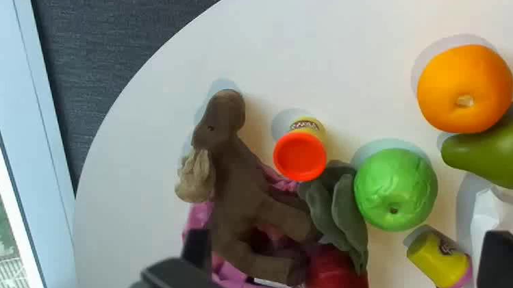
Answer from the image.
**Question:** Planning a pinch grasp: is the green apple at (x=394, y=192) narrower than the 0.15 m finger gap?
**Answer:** Yes.

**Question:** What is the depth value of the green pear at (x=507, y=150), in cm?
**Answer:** Approximately 43.2 cm.

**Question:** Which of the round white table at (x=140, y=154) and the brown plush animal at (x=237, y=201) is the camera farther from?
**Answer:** The round white table is further away.

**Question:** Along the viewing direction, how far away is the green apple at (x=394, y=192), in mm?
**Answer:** Close to 460 mm.

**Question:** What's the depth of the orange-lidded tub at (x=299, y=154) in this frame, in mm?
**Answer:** About 484 mm.

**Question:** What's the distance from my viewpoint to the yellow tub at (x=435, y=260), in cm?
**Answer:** Roughly 52.8 cm.

